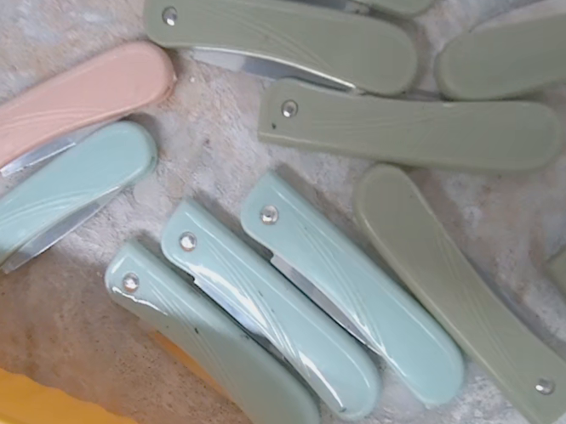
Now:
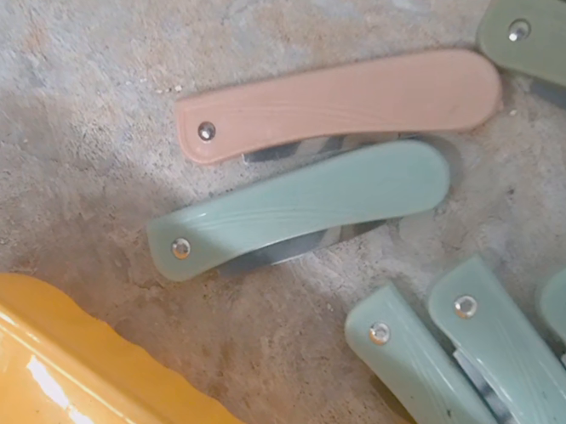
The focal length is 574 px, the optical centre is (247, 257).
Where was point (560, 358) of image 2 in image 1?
[269, 261]
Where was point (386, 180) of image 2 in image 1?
[104, 159]
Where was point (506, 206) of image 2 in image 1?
[206, 154]
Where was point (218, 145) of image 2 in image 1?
out of view
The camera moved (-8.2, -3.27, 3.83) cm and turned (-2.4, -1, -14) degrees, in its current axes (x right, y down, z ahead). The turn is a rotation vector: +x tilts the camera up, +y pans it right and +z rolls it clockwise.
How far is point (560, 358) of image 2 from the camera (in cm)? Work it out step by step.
In image 1: (269, 261)
Lens distortion: small, but non-square pixels can throw off triangulation
Estimated depth ≈ 17.2 cm
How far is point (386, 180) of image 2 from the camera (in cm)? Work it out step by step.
In image 1: (104, 159)
Lens distortion: small, but non-square pixels can throw off triangulation
Estimated depth ≈ 17.7 cm
